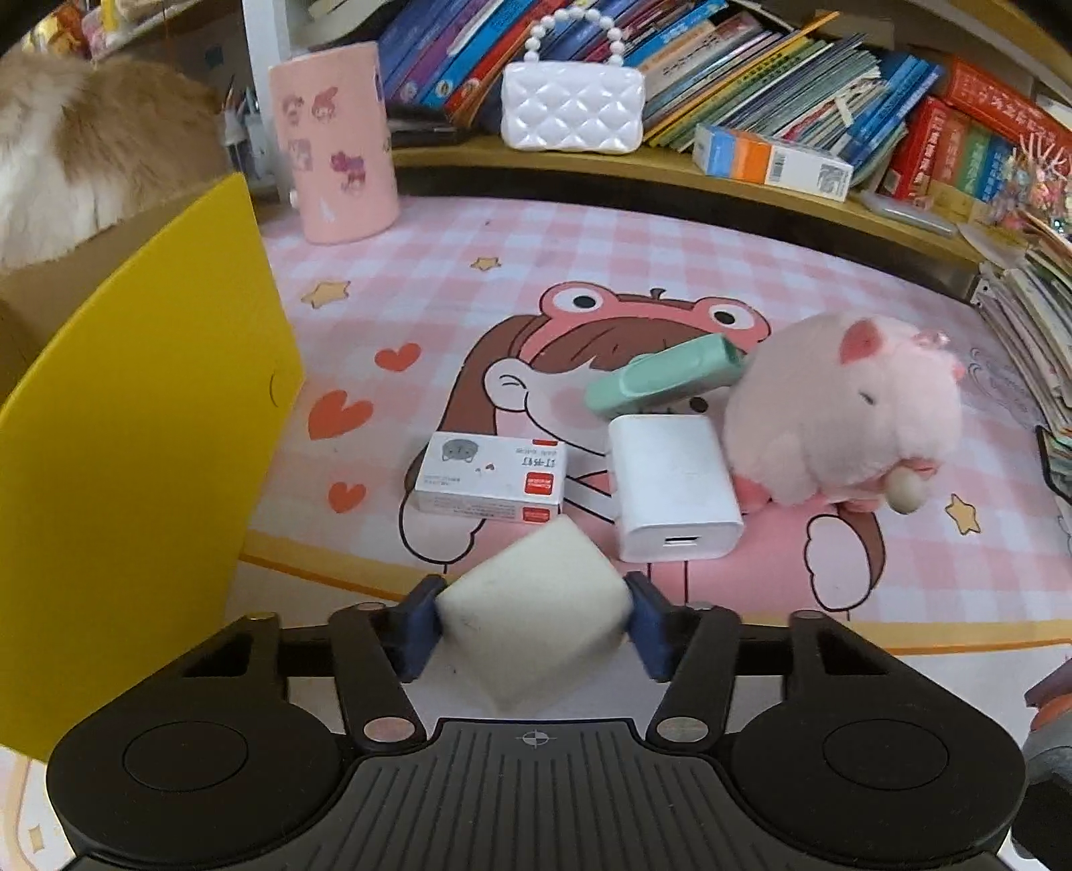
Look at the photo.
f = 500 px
Which one is closer up, the yellow box located at (134, 456) or the white charger located at (674, 493)?
Options: the yellow box | the white charger
the yellow box
Which would the camera see as farther away: the mint green stapler located at (664, 376) or the white foam block located at (533, 607)?
Options: the white foam block | the mint green stapler
the mint green stapler
What does the mint green stapler located at (664, 376) measure across?
2.1 cm.
The small white staple box located at (490, 480): how long?
Options: 5.5 cm | 8.6 cm
5.5 cm
Which is closer: the small white staple box located at (490, 480), the pink plush pig located at (845, 416)?
Options: the small white staple box | the pink plush pig
the pink plush pig
Please report the distance between the lens and the bench located at (604, 255).
Options: 3.7 cm | 33.1 cm | 15.9 cm | 7.6 cm
33.1 cm
How much is the distance from the small white staple box located at (490, 480) to the pink plush pig located at (845, 416)?
Options: 12.4 cm | 21.8 cm
12.4 cm
